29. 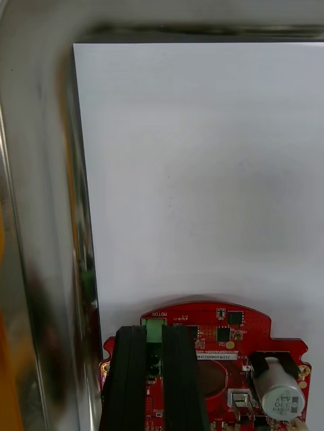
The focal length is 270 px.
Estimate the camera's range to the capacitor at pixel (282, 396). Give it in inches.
4.1 inches
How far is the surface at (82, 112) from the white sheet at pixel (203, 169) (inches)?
2.0 inches
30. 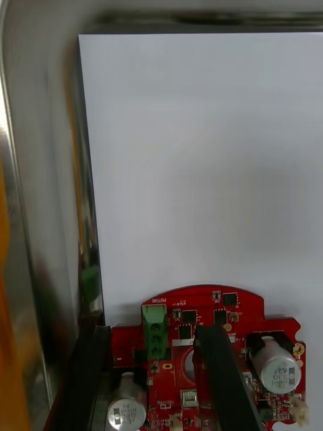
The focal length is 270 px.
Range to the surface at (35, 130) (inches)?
3.2 inches
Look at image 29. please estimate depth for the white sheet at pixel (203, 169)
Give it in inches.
4.0 inches
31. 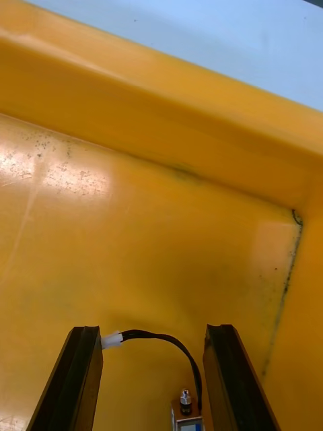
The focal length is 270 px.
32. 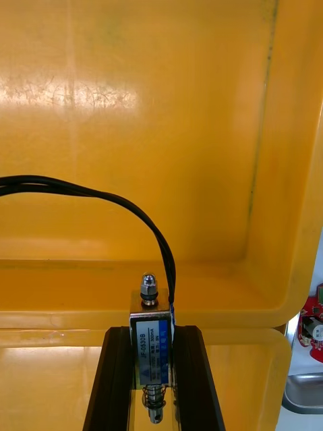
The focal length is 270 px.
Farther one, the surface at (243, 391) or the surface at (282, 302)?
the surface at (243, 391)
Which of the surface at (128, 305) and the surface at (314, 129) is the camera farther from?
the surface at (128, 305)
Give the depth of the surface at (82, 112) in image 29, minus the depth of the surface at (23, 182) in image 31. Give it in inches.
-1.7 inches
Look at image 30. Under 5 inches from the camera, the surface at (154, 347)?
yes
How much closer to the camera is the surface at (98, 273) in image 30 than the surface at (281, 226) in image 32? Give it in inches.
3.0 inches
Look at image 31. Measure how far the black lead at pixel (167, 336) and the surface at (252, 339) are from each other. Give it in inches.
1.9 inches
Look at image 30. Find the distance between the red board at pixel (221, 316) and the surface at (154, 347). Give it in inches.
1.3 inches
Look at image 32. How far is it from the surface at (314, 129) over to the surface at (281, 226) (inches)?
2.7 inches
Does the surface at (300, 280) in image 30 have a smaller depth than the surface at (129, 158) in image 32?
yes
